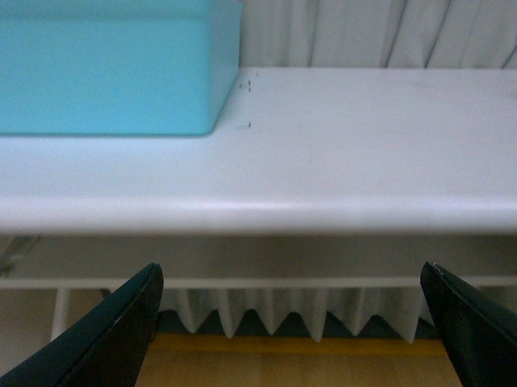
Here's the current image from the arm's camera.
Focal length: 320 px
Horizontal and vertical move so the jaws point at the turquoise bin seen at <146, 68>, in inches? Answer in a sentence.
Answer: Translate 4.1 inches to the left and 1.1 inches up.
